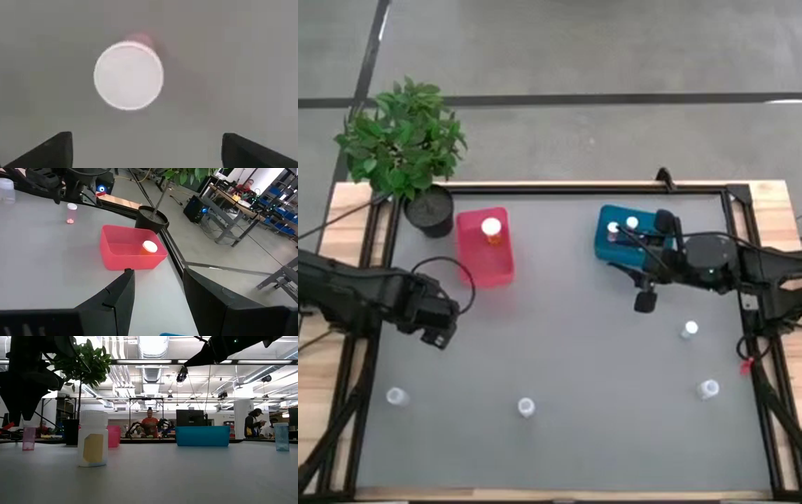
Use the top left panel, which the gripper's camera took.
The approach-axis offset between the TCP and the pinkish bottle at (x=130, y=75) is 1.0 inches.
